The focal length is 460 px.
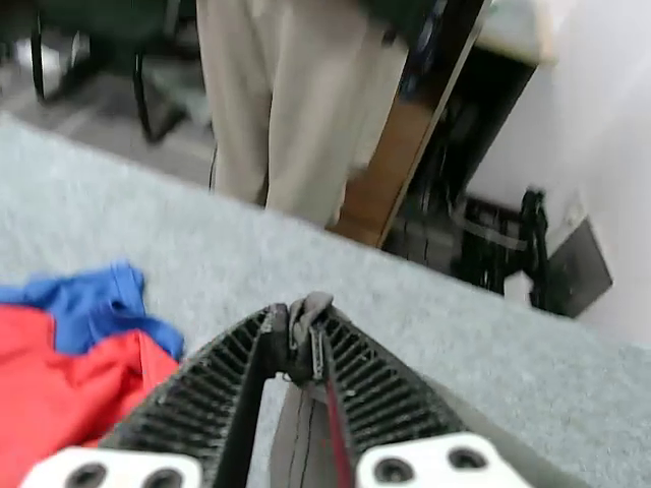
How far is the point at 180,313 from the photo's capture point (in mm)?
520

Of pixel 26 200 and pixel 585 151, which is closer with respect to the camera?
pixel 26 200

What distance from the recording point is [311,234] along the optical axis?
2.117 feet

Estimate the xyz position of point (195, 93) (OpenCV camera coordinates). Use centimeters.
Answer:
(-51.3, -62.9, 201.4)

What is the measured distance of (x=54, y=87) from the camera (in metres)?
1.917

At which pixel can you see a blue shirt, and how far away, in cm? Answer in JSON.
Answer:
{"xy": [92, 301], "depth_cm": 49.9}

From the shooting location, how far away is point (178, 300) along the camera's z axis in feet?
1.749

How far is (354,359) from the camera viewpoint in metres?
0.101

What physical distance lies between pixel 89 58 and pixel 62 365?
6.486 ft

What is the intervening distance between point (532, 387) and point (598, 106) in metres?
0.890

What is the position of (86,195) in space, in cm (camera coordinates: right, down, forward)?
(-31.6, -5.9, 64.6)

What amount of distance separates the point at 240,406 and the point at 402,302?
0.503m

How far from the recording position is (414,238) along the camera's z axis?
5.296 ft

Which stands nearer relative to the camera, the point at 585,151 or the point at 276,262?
the point at 276,262

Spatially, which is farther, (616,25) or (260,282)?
(616,25)

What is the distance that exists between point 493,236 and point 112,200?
1.195 metres

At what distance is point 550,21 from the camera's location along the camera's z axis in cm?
122.8

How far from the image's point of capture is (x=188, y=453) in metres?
0.077
